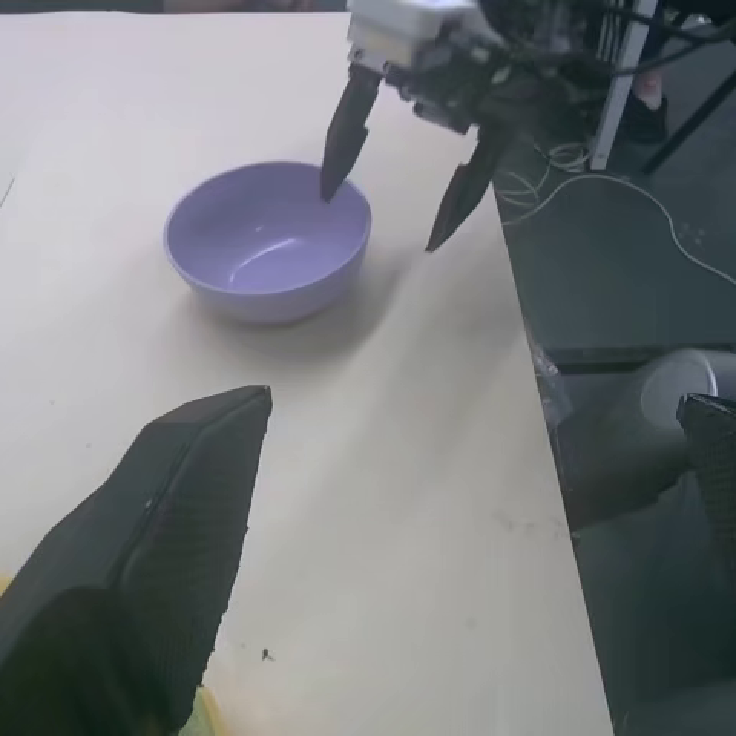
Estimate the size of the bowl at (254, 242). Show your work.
Physical size ≈ 12.4 cm
Endpoints: (164, 242), (365, 242)
Size in pixels = 365 - 164 = 201 px
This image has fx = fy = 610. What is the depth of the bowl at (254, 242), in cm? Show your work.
Distance = focal length * physical size / size in pixels = 610 * 12.4 / 201 = 37.6 cm
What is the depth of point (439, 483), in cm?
31.8
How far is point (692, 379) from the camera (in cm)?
42.7
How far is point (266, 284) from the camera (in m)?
0.403
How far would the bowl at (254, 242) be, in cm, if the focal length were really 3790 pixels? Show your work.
Distance = focal length * physical size / size in pixels = 3790 * 12.4 / 201 = 233.8 cm
